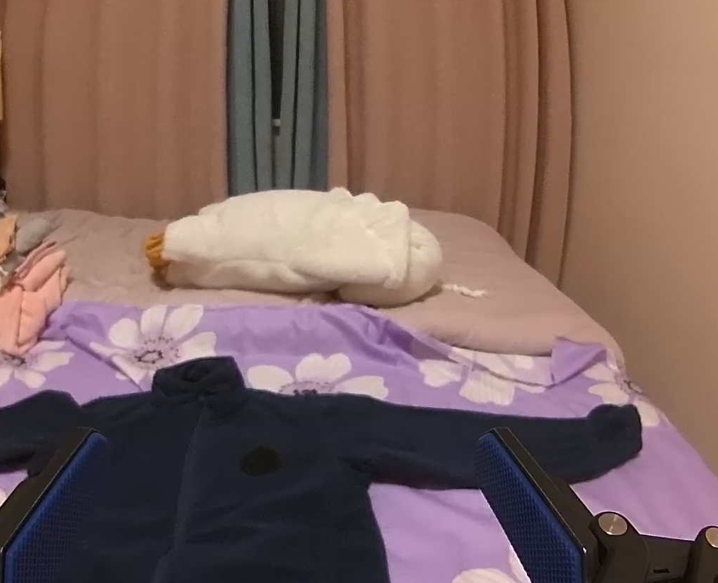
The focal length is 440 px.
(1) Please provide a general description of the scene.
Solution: The scene shows a bed with a floral purple cover towards the front, on which a dark navy jacket is spread out. A white plush item lies further back, and a heap of soft, pinkish fabric is at the left. Pinkish-brown curtains with blue-grey ones between them hang behind the bed.
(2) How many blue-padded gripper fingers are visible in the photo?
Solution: Two blue-padded gripper fingers are visible.
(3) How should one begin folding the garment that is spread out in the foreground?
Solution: Gently fold the sleeves inward.
(4) How far does point 239,379 sit from the dark navy zip-front fleece jacket located at 256,500? Roughly is fine.
Solution: In the real scene, the dark navy zip-front fleece jacket located at 256,500 and point 239,379 are separated by 21 cm, point to point.
